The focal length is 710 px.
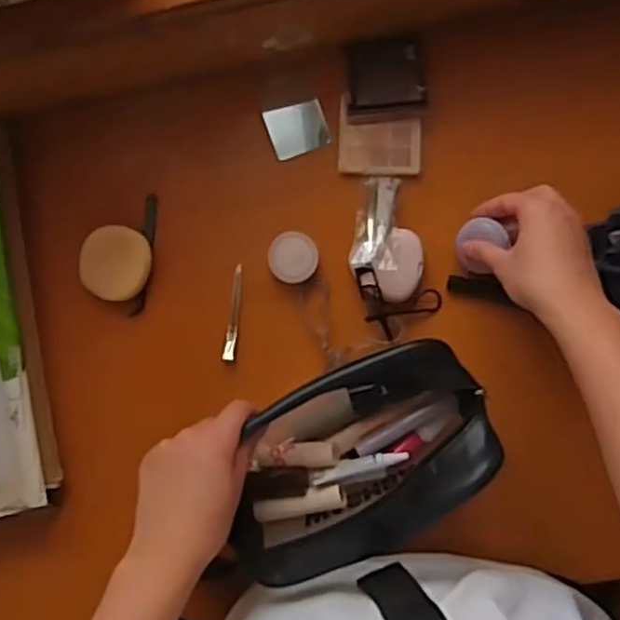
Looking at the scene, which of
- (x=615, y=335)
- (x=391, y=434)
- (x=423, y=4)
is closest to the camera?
(x=615, y=335)

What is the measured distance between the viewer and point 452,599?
45.4 cm

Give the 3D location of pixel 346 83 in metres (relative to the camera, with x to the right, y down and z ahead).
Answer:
(0.031, -0.201, 0.625)

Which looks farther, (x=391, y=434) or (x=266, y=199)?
(x=266, y=199)

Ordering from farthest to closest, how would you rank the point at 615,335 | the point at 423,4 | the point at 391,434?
the point at 423,4 → the point at 391,434 → the point at 615,335

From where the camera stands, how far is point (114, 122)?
0.645 meters

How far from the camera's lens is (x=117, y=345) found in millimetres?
637

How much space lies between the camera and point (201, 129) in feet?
2.126

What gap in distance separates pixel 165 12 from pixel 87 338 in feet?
0.940

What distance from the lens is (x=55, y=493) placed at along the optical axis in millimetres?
602

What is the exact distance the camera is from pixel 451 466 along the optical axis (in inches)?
19.89

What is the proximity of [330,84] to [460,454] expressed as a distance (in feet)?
1.110

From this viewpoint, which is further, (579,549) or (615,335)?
(579,549)

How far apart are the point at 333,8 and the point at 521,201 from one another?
0.764 feet

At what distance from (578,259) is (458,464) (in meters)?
0.170

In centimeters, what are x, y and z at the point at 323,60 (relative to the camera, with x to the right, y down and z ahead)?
(1.0, -22.4, 63.2)

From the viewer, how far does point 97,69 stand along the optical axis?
58.7 cm

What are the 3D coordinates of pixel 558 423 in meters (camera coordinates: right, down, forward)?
(0.204, 0.093, 0.615)

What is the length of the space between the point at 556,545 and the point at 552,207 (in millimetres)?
274

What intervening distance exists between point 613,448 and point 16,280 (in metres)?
0.482

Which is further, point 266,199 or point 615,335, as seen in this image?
point 266,199

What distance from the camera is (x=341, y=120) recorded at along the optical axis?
0.627 metres

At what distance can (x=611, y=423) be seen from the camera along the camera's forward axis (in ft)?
1.498
